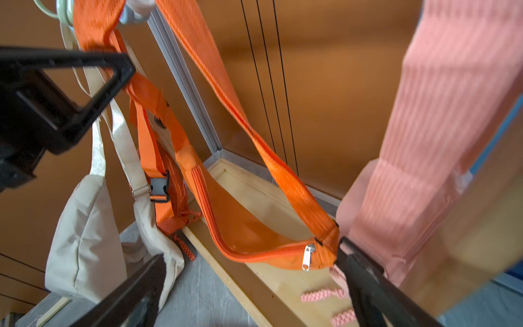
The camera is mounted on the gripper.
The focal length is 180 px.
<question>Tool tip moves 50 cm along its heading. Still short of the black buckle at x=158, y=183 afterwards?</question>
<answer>No.</answer>
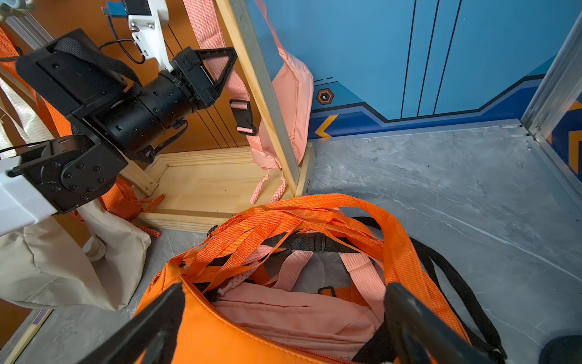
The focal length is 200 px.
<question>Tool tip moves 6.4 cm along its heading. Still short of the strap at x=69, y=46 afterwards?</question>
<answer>Yes.</answer>
